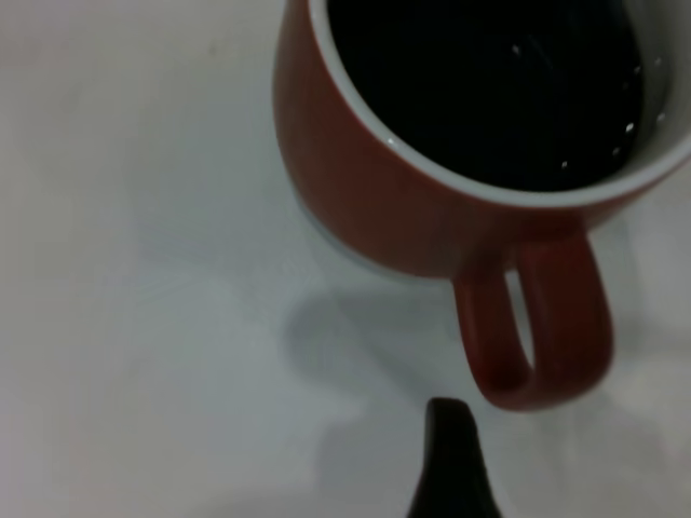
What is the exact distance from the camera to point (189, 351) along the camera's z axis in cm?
21.2

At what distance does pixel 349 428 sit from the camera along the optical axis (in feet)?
0.70

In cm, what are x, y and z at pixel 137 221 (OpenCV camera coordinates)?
(-6.6, -1.4, 21.4)

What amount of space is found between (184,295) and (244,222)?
0.03 m

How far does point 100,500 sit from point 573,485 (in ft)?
0.50

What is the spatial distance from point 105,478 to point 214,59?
0.458 ft

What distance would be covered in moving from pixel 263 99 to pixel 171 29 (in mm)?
38

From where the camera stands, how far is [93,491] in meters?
0.21

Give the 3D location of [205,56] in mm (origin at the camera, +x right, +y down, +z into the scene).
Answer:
(-45, -70, 221)

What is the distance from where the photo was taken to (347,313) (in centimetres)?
21.7

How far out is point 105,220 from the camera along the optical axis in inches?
8.40

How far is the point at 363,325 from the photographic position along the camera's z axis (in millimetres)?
217

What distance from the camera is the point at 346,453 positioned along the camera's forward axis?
213 millimetres

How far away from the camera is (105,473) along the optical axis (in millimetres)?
206
